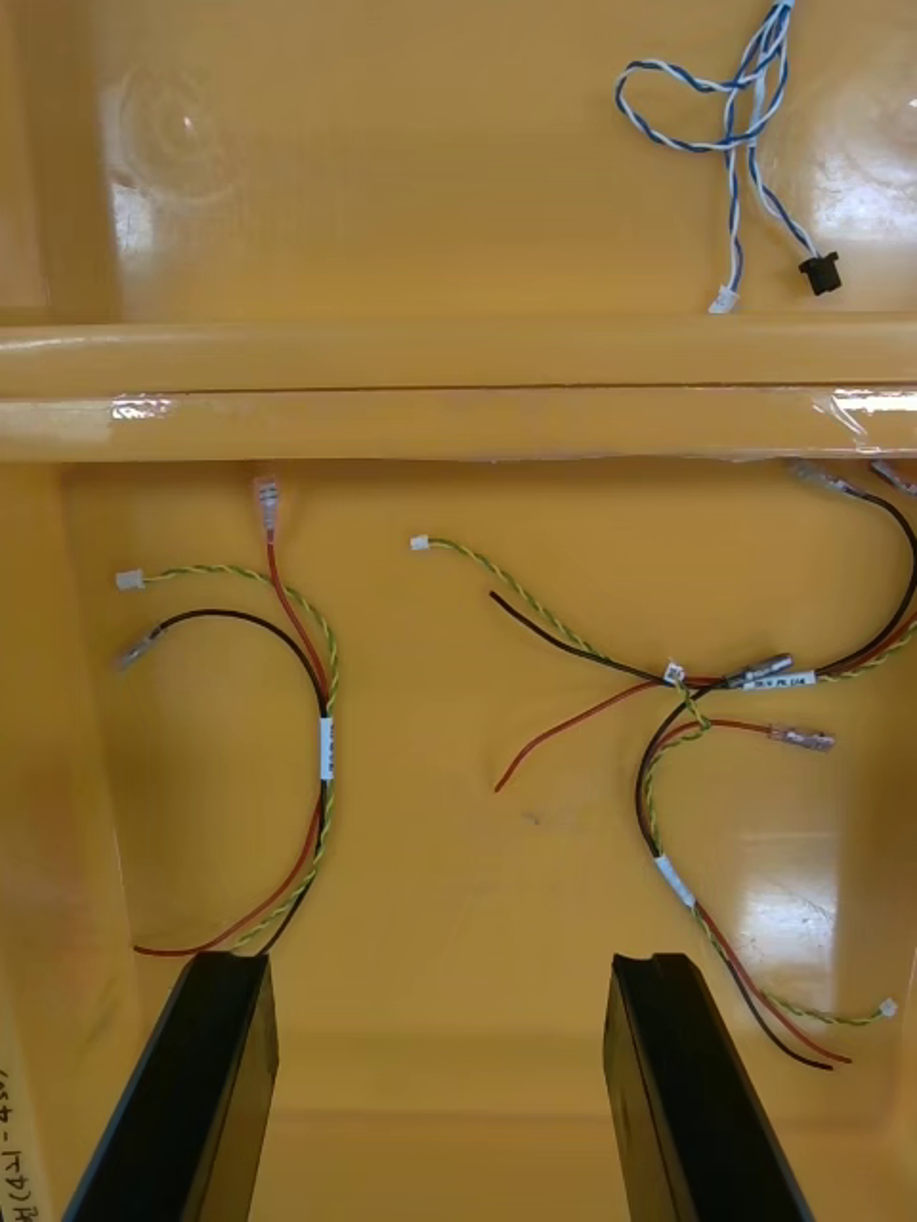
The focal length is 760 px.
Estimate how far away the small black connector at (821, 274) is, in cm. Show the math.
True span ≈ 1.0 cm
Edge pixels: (816, 256), (827, 290)
Apparent span = √((827 - 816)² + (290 - 256)²) = 36 px
Distance = focal length · true span / apparent span = 760 · 1.0 / 36 = 21.1 cm
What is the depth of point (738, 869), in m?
0.271
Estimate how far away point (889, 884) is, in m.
0.271
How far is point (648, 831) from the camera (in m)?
0.267
